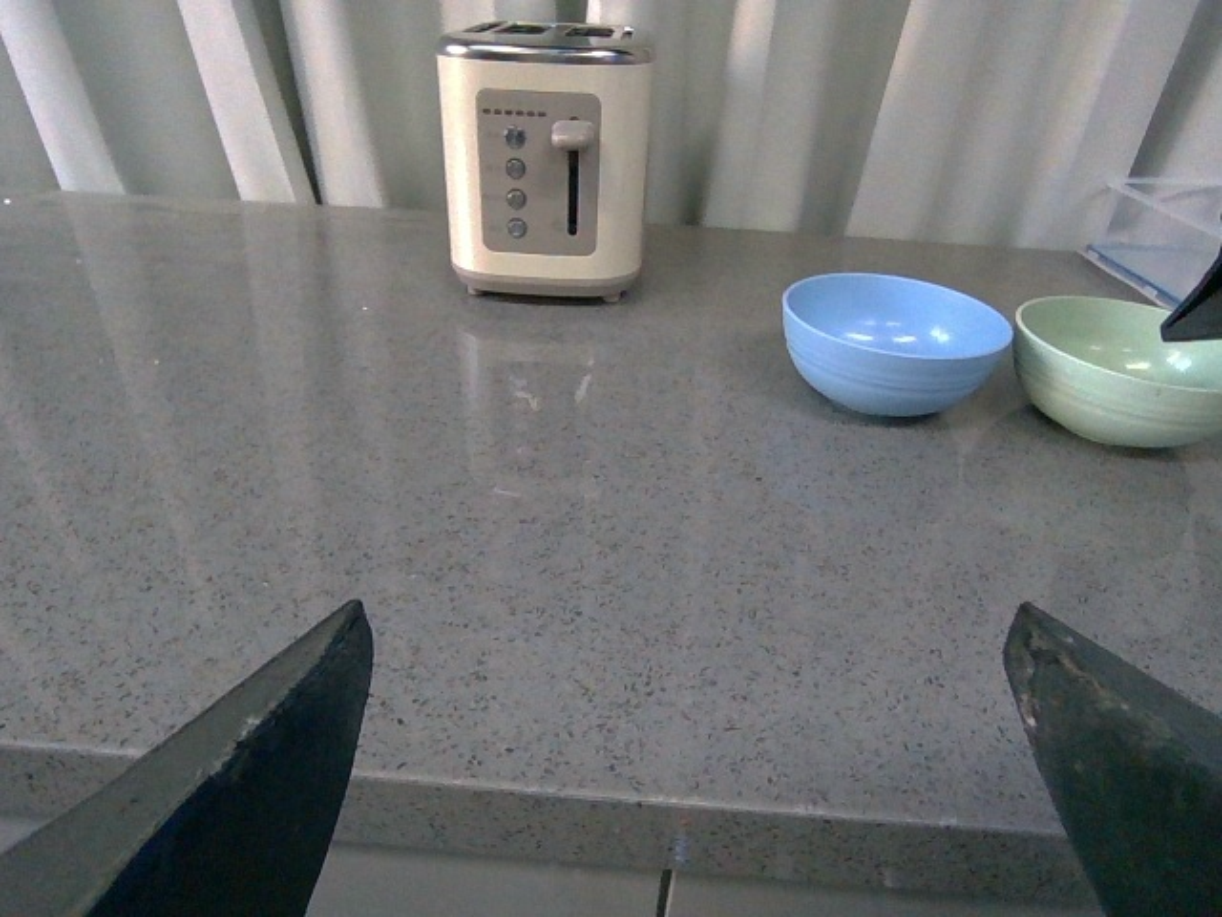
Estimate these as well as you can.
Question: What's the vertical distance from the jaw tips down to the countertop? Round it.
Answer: 14 cm

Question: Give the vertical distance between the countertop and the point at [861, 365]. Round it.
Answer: 5 cm

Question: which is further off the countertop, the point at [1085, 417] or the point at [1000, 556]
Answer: the point at [1085, 417]

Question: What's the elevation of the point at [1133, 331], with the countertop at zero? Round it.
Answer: 4 cm

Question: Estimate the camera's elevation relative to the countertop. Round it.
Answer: 21 cm

